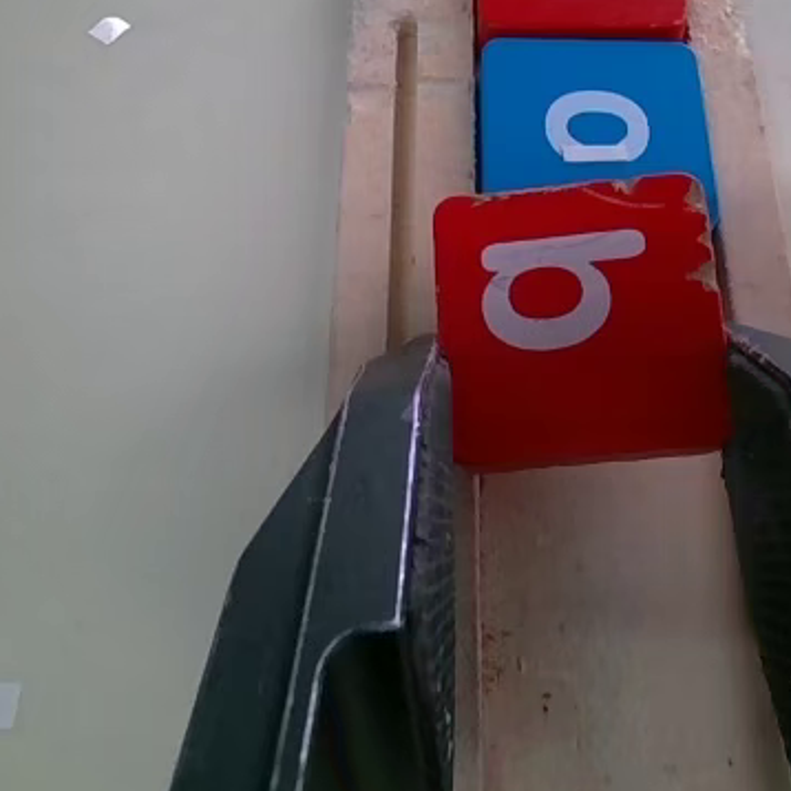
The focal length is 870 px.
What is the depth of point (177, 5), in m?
0.138
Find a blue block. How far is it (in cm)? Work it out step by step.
Pixel: (577, 113)
Opposite edges: (481, 129), (706, 133)
Size in the image = √((706 − 481)² + (133 − 129)²) = 225 px
True size ≈ 3.1 cm
Depth = focal length × true size / size in the image = 870 × 3.1 / 225 = 12.0 cm
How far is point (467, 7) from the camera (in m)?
0.134
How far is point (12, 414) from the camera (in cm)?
10.9
